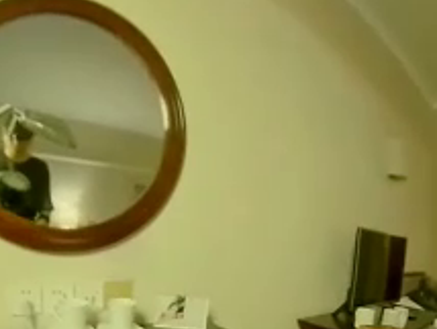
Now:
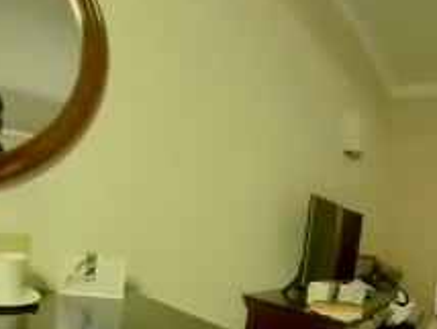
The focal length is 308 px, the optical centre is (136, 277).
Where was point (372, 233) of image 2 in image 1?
[418, 252]
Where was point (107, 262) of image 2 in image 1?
[193, 302]
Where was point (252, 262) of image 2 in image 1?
[308, 291]
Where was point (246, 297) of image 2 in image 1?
[300, 321]
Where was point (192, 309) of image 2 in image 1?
out of view
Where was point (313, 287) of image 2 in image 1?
[360, 312]
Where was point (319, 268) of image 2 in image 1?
[366, 293]
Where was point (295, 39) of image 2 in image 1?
[338, 79]
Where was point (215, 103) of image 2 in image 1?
[272, 155]
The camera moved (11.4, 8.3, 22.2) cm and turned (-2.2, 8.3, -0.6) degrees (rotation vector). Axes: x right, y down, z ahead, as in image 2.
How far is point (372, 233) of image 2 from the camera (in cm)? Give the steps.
In image 1: (418, 252)
Lens distortion: too large to triangulate
Estimated depth ≈ 245.8 cm
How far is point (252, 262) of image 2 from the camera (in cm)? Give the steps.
In image 1: (308, 291)
Lens distortion: too large to triangulate
Estimated depth ≈ 132.6 cm
